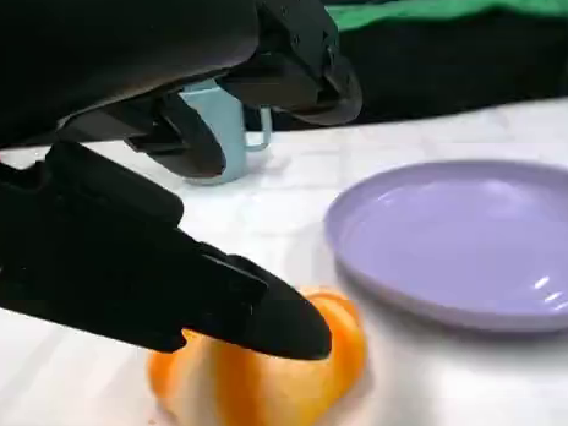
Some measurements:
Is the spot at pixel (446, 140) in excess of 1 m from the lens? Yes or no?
No
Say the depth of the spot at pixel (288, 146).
Approx. 56.2 cm
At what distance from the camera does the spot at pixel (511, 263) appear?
Approx. 30.7 cm
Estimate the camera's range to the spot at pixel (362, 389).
Approx. 23.7 cm
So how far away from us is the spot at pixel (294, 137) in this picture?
Approx. 58.8 cm
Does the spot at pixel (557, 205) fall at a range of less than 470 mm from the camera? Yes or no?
Yes
